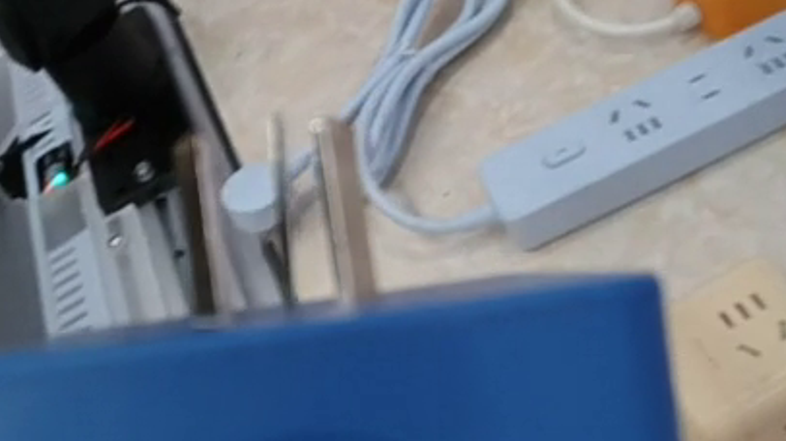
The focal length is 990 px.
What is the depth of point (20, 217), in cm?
61.1
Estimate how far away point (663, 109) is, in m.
0.426
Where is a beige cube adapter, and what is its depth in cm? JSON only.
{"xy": [759, 362], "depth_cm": 30.2}
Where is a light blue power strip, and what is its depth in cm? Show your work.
Pixel: (597, 161)
Opposite edges: (645, 81), (690, 173)
Apparent size = √((690 - 645)² + (173 - 81)²) = 102 px
True size ≈ 4.7 cm
Depth = focal length × true size / apparent size = 990 × 4.7 / 102 = 45.6 cm
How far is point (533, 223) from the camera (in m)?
0.424
